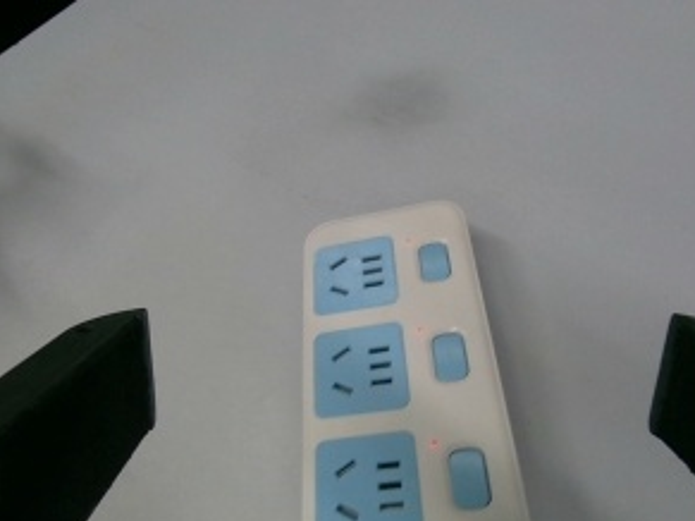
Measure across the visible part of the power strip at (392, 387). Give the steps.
True span ≈ 6.9 cm
Edge pixels: (304, 387), (500, 387)
Apparent span = 500 - 304 = 196 px
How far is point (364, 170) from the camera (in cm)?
28.3
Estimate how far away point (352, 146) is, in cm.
29.6
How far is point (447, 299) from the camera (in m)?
0.195
